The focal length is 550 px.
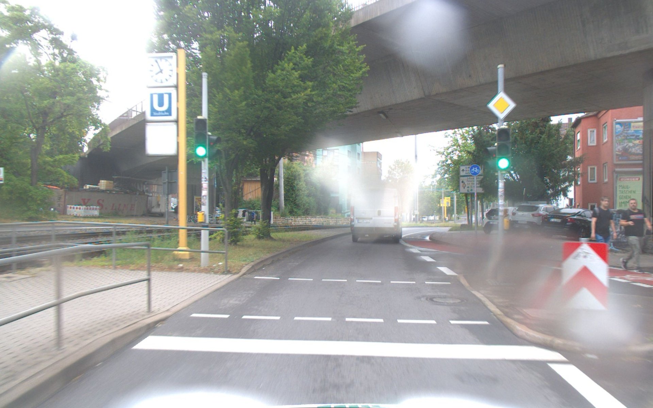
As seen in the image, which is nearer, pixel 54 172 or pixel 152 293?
pixel 152 293

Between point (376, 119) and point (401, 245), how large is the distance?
1203cm

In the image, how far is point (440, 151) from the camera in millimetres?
48469

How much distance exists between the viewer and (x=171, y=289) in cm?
933

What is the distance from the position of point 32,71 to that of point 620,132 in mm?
43163

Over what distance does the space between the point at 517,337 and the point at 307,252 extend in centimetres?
1124

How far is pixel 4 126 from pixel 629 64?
3726 cm

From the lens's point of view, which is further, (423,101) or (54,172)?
(54,172)

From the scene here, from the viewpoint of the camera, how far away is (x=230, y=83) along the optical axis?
43.4 ft

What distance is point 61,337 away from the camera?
17.0 feet

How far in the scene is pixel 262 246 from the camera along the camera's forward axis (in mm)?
16659

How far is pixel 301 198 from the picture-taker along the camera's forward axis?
75.3 m

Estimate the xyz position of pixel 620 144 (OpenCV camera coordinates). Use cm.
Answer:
(2005, -373, 3819)

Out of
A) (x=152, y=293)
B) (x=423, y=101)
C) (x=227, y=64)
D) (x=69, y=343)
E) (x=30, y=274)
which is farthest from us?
(x=423, y=101)

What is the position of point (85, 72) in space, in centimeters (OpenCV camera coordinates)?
(-1716, -850, 3831)

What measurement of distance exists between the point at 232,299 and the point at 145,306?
54.9 inches

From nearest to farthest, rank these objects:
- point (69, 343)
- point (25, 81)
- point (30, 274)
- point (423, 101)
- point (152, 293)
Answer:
point (69, 343), point (152, 293), point (30, 274), point (423, 101), point (25, 81)

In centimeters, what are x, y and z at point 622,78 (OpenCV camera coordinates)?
(1166, -467, 2205)

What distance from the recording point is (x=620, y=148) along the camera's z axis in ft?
125

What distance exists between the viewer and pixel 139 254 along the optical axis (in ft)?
42.6

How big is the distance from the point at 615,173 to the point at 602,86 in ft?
56.5

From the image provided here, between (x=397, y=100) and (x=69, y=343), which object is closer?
(x=69, y=343)

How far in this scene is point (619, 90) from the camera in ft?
78.0
